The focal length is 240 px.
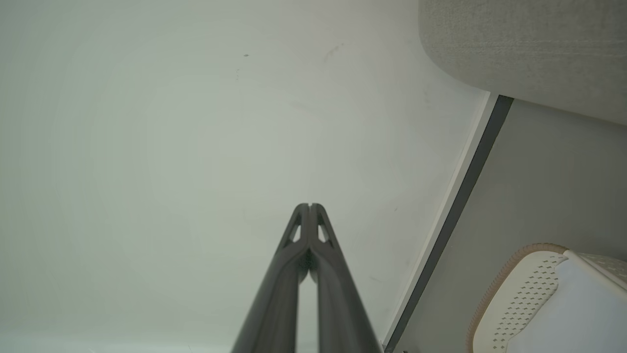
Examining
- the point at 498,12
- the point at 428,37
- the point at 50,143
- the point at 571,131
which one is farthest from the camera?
the point at 50,143

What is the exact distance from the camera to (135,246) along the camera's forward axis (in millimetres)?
668

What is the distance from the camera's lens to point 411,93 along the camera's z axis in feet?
1.688

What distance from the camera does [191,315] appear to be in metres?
0.816

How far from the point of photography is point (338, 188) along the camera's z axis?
0.615m

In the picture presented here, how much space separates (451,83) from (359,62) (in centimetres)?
20.9

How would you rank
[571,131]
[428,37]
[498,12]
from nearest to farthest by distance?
[498,12], [428,37], [571,131]

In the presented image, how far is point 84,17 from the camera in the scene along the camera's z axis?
410 millimetres

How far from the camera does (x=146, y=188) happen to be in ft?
1.919

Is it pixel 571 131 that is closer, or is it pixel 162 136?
pixel 571 131

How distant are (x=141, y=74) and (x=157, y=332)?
33.74 inches

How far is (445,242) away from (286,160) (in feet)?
1.760

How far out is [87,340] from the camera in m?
0.850

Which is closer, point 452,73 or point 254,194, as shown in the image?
point 452,73

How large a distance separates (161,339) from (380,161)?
0.985 metres

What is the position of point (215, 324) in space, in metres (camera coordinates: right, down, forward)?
(-0.333, 0.456, 0.846)

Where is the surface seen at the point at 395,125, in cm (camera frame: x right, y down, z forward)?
(19.6, -15.9, 54.6)

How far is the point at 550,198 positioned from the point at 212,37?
0.711 meters

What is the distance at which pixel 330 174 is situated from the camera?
1.954ft

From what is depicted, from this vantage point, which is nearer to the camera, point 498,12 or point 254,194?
point 498,12

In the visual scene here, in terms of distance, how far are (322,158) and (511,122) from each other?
1.448 ft

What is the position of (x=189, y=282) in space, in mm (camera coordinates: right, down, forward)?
(-373, 268, 744)

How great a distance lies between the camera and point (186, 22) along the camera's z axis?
431 millimetres
